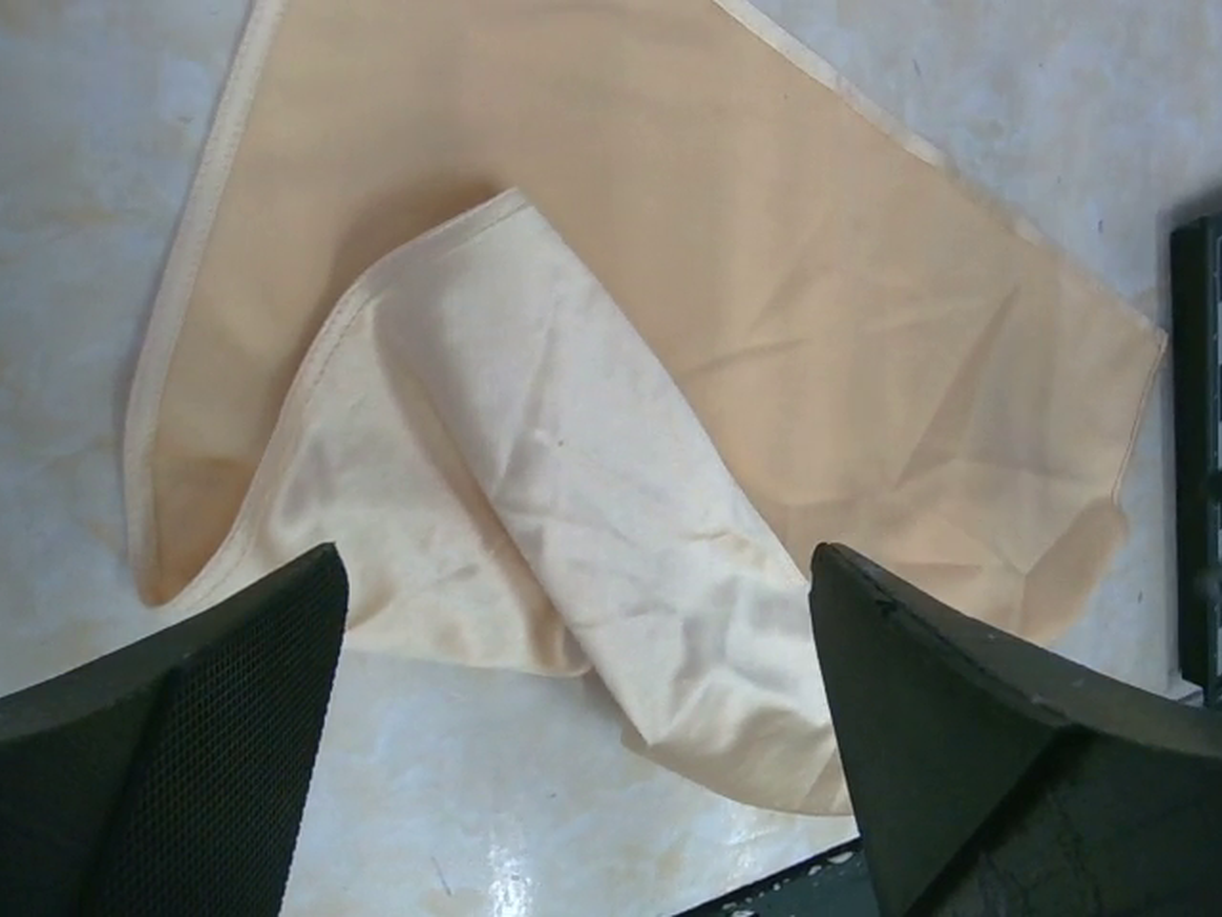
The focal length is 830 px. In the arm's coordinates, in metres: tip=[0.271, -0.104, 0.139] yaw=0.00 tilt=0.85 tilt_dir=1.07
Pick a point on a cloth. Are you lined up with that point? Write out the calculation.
Cloth: at (911, 371)
Where the gripper would land, going straight down: (384, 466)
Error right in the picture ≈ 0.239 m
Error up in the picture ≈ 0.026 m
Picture right, in the arm's axes = (cos(yaw), sin(yaw)) = (cos(0.00), sin(0.00)) = (1.000, 0.000)
Picture up, in the arm's axes = (-sin(yaw), cos(yaw)) = (0.000, 1.000)
Move = error right × picture right + error up × picture up = 0.239 × (1.000, 0.000) + 0.026 × (0.000, 1.000) = (0.239, 0.026) m
New position = tip + move = (0.271, -0.104) + (0.239, 0.026) = (0.510, -0.078) m
Length of the move = √(0.239² + 0.026²) = 0.240 m
Lined up (within 0.02 m)? 0.240 ≥ 0.02, so no
